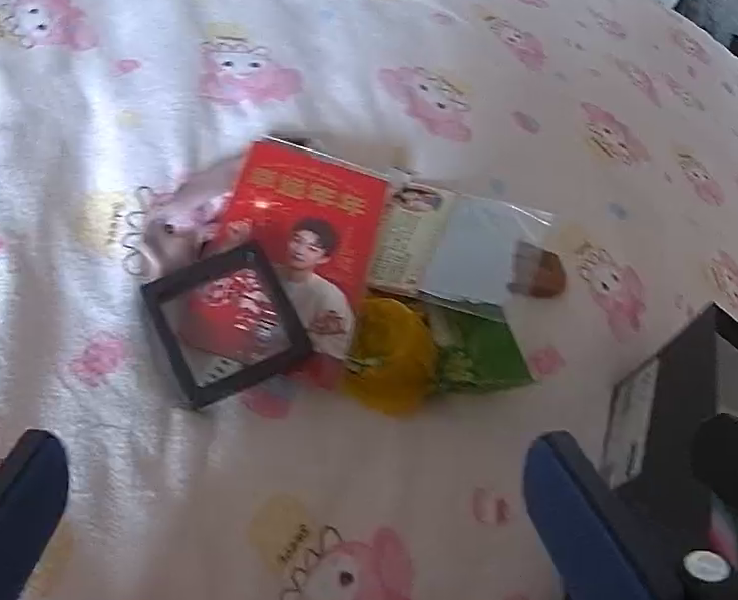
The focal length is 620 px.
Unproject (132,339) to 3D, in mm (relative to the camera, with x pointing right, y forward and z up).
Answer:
(-118, 295, -21)

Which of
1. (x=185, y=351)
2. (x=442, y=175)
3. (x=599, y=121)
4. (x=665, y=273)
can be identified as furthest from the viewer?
(x=599, y=121)

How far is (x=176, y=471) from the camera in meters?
0.269

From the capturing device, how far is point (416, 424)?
0.343 meters

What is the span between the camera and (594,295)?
456 millimetres

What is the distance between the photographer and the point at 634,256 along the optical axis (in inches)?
20.12

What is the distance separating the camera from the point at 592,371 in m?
0.416

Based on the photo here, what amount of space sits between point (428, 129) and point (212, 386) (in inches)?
11.22

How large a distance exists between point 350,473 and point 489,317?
12.0 cm

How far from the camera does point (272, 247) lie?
34.5 cm

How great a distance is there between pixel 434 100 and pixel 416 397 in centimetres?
27.3

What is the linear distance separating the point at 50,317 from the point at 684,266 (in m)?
0.532

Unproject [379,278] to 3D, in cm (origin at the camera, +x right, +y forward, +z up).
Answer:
(0.7, 38.0, 1.3)

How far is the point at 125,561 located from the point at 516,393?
0.820 feet

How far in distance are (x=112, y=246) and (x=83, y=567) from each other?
0.563 ft

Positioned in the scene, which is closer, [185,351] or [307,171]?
[185,351]

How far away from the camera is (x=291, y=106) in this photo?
1.391 ft

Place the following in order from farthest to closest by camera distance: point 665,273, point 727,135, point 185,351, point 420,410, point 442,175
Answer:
point 727,135 > point 665,273 > point 442,175 > point 420,410 > point 185,351

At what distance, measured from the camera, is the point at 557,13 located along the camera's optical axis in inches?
29.55

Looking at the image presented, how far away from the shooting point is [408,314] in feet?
1.159

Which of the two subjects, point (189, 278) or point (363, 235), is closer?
point (189, 278)

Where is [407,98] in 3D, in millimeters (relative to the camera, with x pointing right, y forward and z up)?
(34, 489, 164)

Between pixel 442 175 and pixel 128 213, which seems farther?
pixel 442 175
